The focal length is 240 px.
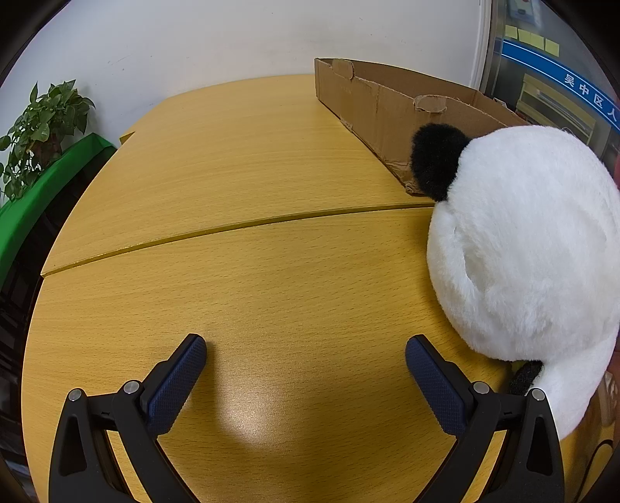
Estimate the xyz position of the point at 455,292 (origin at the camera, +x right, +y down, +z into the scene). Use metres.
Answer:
(0.069, 0.013, 0.096)

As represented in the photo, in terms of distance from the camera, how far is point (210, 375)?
0.361 feet

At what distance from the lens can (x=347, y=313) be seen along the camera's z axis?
5.26 inches

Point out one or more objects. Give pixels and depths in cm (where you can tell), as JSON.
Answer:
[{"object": "yellow wood-grain counter", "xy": [252, 278], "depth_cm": 14.8}, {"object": "round black ear", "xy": [440, 160]}, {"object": "shallow brown cardboard box", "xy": [391, 112], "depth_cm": 17.0}]

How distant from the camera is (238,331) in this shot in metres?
0.126

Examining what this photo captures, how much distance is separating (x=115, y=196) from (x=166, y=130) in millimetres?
202

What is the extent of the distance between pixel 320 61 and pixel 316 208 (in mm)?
303

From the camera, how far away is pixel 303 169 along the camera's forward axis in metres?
0.220

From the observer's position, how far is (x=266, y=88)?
0.475 metres

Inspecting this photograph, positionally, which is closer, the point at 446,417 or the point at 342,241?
the point at 446,417

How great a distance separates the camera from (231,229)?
173 millimetres

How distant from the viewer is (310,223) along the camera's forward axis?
0.175 metres

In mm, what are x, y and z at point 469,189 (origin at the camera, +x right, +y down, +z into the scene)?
(72, -33, 84)

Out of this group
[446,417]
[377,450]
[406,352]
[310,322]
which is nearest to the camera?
[446,417]

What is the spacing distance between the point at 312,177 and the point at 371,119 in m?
0.096

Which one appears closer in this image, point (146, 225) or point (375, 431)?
point (375, 431)

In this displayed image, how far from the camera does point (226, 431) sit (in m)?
0.092

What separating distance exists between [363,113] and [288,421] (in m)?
0.283
